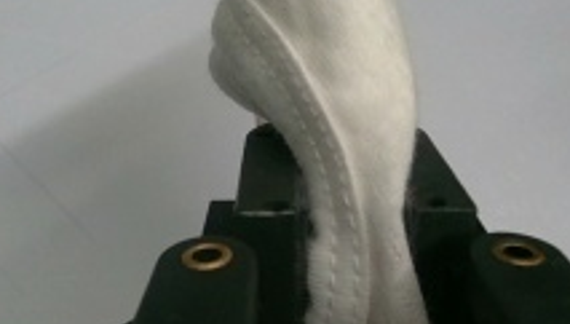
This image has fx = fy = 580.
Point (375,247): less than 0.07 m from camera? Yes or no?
No
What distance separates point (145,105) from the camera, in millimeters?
About 253 mm.
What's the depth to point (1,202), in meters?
Approximately 0.218 m.
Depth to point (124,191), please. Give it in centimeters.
Maybe 23.3 cm.
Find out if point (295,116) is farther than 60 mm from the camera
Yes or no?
Yes
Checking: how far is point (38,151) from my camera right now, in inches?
Looks like 9.1 in.
